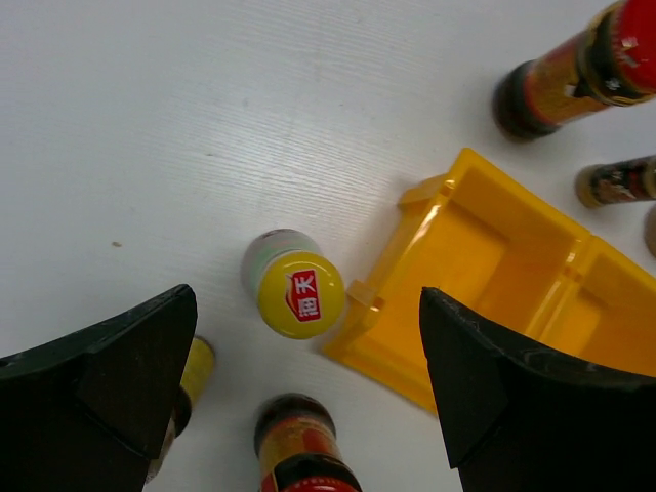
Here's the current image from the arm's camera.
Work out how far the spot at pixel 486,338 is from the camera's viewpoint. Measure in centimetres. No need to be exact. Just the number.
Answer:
9
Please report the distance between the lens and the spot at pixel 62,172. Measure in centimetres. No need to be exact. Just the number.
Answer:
31
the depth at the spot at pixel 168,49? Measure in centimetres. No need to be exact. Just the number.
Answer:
32
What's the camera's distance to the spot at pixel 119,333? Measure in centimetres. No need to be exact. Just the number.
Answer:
10
